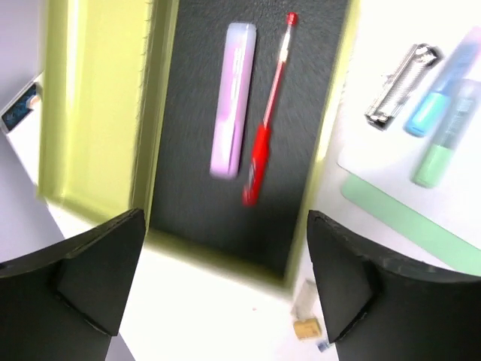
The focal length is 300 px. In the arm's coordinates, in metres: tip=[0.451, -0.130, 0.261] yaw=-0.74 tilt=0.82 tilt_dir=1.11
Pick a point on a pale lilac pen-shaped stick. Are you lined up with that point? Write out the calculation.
Pale lilac pen-shaped stick: at (231, 98)
Where the gripper would land, going straight down: (262, 191)
Gap right in the picture ≈ -0.022 m
Gap up in the picture ≈ 0.073 m
Picture right, in the arm's axes = (cos(yaw), sin(yaw)) = (cos(-0.74), sin(-0.74)) = (0.738, -0.674)
Picture up, in the arm's axes = (-sin(yaw), cos(yaw)) = (0.674, 0.738)
Move = gap right × picture right + gap up × picture up = -0.022 × (0.738, -0.674) + 0.073 × (0.674, 0.738) = (0.033, 0.069) m
Goal = tip + move = (0.451, -0.130) + (0.033, 0.069) = (0.484, -0.061) m
Distance to move = √(0.033² + 0.069²) = 0.076 m
Lined up (within 0.02 m)? 0.076 ≥ 0.02, so no
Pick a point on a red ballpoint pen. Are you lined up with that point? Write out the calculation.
Red ballpoint pen: at (264, 138)
Where the gripper would land, going straight down: (262, 191)
Gap right in the picture ≈ 0.002 m
Gap up in the picture ≈ 0.042 m
Picture right, in the arm's axes = (cos(yaw), sin(yaw)) = (cos(-0.74), sin(-0.74)) = (0.738, -0.674)
Picture up, in the arm's axes = (-sin(yaw), cos(yaw)) = (0.674, 0.738)
Move = gap right × picture right + gap up × picture up = 0.002 × (0.738, -0.674) + 0.042 × (0.674, 0.738) = (0.030, 0.030) m
Goal = tip + move = (0.451, -0.130) + (0.030, 0.030) = (0.481, -0.100) m
Distance to move = √(0.030² + 0.030²) = 0.042 m
Lined up (within 0.02 m)? 0.042 ≥ 0.02, so no
